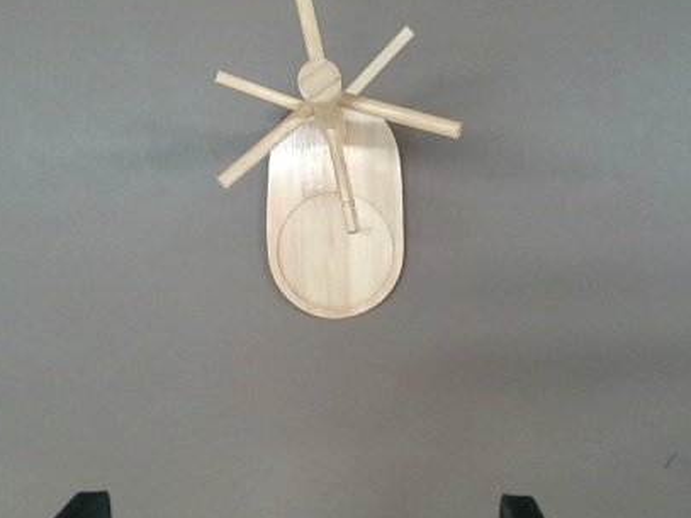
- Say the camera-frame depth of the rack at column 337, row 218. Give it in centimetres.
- 66.7 centimetres
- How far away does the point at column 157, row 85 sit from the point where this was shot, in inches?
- 26.2 inches
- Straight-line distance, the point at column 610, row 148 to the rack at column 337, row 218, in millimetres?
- 285 millimetres
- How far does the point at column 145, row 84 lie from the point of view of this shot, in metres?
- 0.666 metres
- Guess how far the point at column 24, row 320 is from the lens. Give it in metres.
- 0.690 metres
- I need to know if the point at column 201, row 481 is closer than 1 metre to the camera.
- yes
